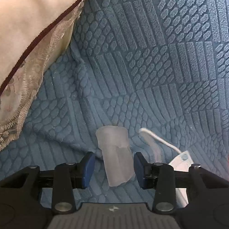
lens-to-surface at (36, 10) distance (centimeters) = 9.5
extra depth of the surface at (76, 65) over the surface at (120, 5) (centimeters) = 5.6
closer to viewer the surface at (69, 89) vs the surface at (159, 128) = surface at (69, 89)
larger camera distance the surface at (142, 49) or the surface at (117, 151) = surface at (142, 49)
